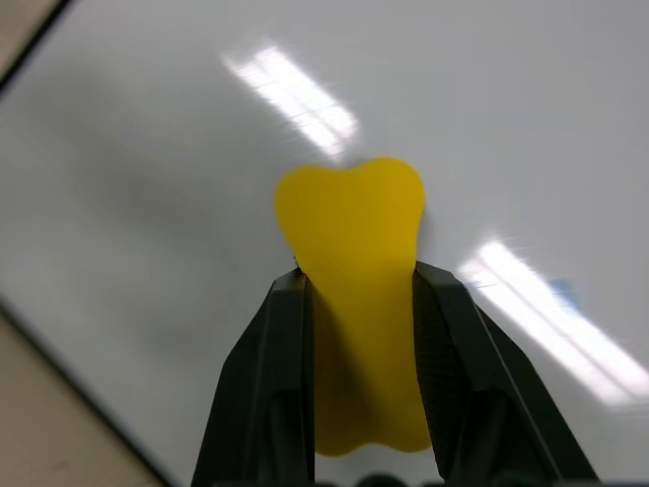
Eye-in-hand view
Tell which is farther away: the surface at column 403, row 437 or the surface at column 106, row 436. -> surface at column 106, row 436
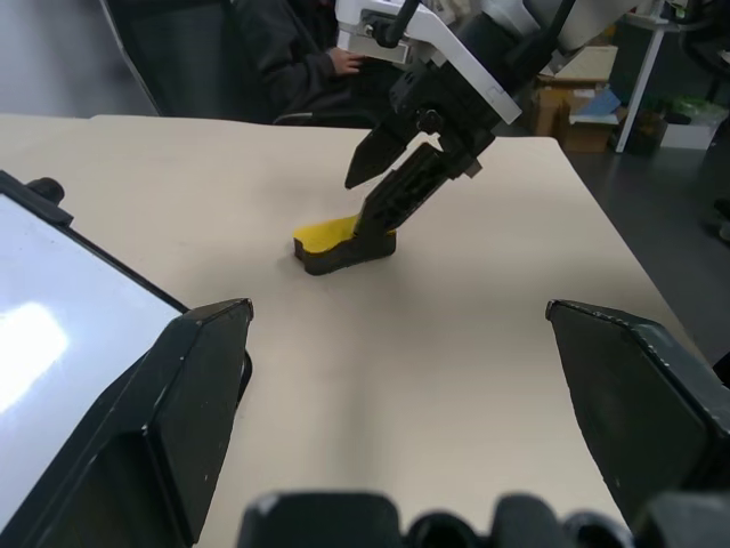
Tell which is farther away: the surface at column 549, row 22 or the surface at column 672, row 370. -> surface at column 549, row 22
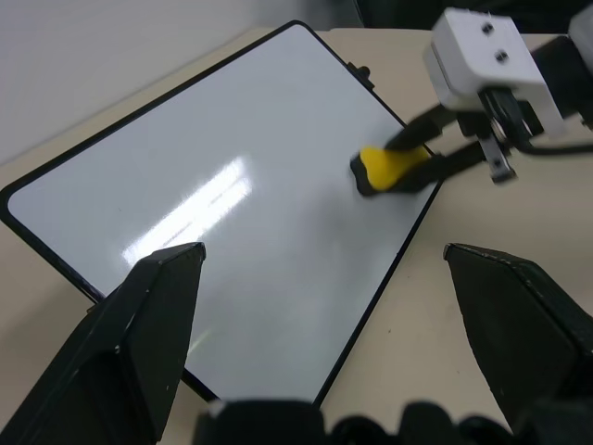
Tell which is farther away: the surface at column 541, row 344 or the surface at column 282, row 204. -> surface at column 282, row 204
